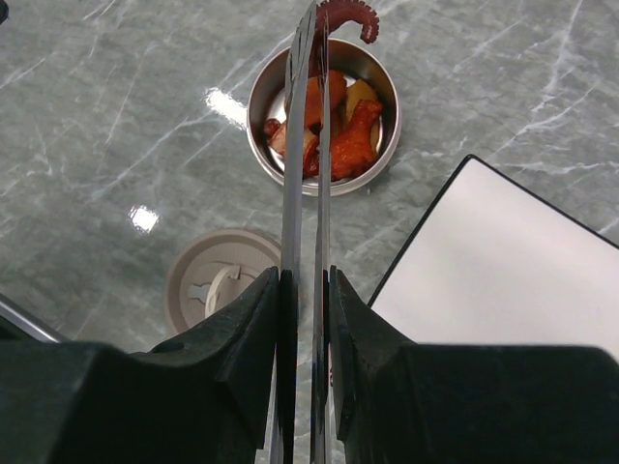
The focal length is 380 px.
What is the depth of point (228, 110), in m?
0.331
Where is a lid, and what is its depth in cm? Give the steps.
Position in the image: (222, 261)
Endpoints: (165, 308), (258, 235)
Apparent size = √((258 - 165)² + (308 - 235)²) = 118 px
Real size ≈ 10.0 cm
Distance = focal length × real size / apparent size = 380 × 10.0 / 118 = 32.2 cm
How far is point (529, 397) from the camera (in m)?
0.031
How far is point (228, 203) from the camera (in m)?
0.331
